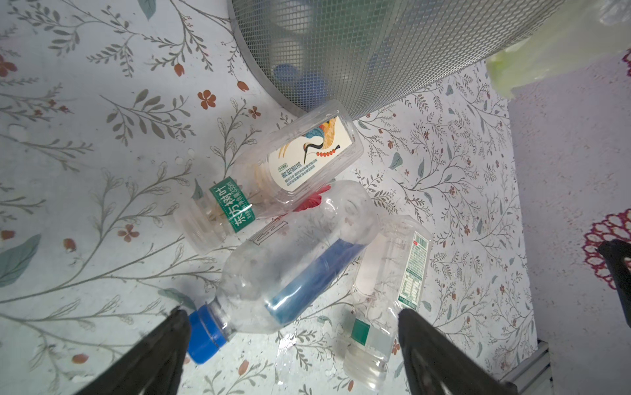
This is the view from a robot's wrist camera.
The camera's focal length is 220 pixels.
Would the gripper still be short of the blue-capped bottle at (288, 262) after advancing 100 mm in the direction it points? No
If I wanted my jaws lined up with the blue-capped bottle at (288, 262), how far would I slide sideways (millimetres)? 5 to the left
